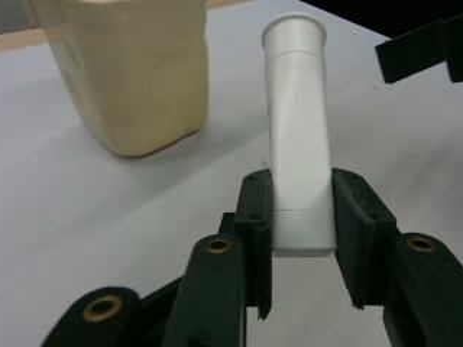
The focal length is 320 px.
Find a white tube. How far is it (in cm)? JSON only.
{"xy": [294, 32], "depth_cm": 11.2}
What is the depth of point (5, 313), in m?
0.155
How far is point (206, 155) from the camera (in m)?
0.251
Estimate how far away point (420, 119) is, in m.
0.327
